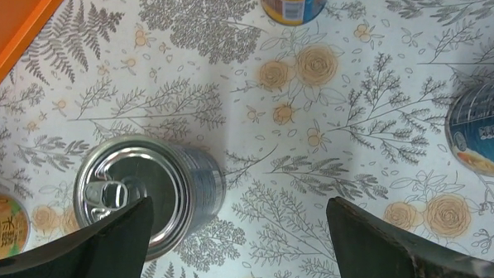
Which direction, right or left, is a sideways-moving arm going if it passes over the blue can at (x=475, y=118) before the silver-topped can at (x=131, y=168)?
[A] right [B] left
B
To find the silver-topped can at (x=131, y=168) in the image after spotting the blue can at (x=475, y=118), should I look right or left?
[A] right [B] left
B
